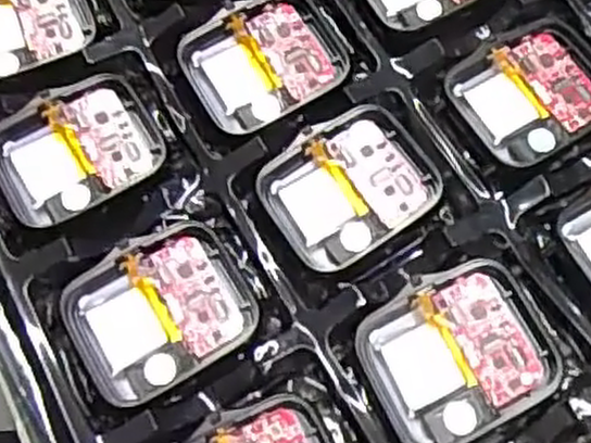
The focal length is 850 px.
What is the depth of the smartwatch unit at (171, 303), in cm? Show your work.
Endpoints: (78, 357), (237, 264)
Physical span ≈ 4.6 cm
Apparent span = √((237 − 78)² + (357 − 264)²) = 184 px
Depth = focal length × physical span / apparent span = 850 × 4.6 / 184 = 21.2 cm
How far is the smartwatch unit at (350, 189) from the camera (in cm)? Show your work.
Endpoints: (281, 233), (415, 141)
Physical span ≈ 4.3 cm
Apparent span = √((415 − 281)² + (233 − 141)²) = 163 px
Depth = focal length × physical span / apparent span = 850 × 4.3 / 163 = 22.4 cm
